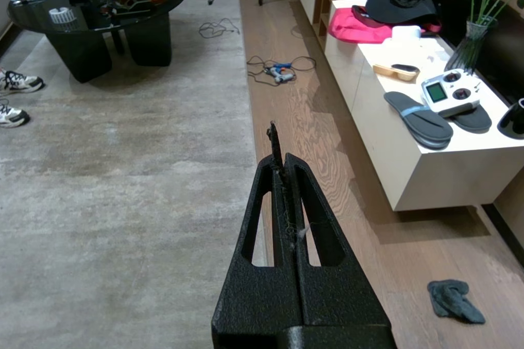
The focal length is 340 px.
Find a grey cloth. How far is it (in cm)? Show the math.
Position in the image: (451, 306)
Endpoints: (453, 317), (461, 281)
Size in pixels = √((461 − 453)² + (317 − 281)²) = 37 px
Physical size ≈ 12.0 cm
Depth = focal length × physical size / size in pixels = 340 × 12.0 / 37 = 110.3 cm
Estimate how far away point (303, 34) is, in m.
2.286
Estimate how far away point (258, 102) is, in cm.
179.9
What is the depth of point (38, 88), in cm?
189.4
